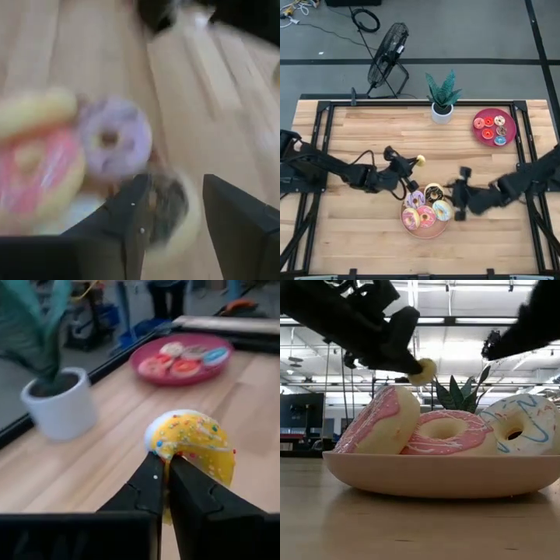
[INFO] the chocolate donut @ [169, 206] approach-axis distance ahead of gripper: 53 millimeters.
[INFO] pre-approach end effector alignment for the chocolate donut @ [169, 206]: 2 millimeters to the left; 48 millimeters down.
